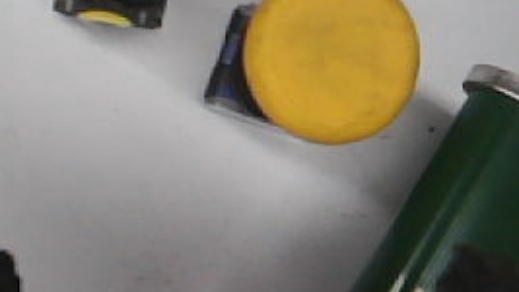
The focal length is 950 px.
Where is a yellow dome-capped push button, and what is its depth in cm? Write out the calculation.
Position in the image: (333, 49)
Edge pixels: (245, 55), (418, 55)
Size in the image = 418 - 245 = 173 px
Physical size: about 3.8 cm
Depth = focal length * physical size / size in the image = 950 * 3.8 / 173 = 20.9 cm
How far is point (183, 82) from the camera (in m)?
0.28
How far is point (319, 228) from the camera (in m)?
0.28
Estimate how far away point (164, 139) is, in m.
0.27
